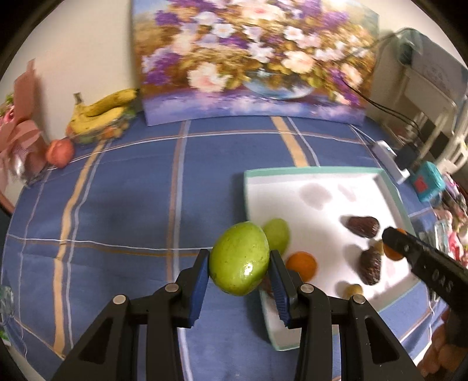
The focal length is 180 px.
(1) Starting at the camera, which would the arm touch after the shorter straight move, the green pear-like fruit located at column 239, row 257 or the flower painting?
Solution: the green pear-like fruit
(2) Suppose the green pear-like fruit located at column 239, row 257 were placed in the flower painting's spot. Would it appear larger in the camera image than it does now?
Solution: no
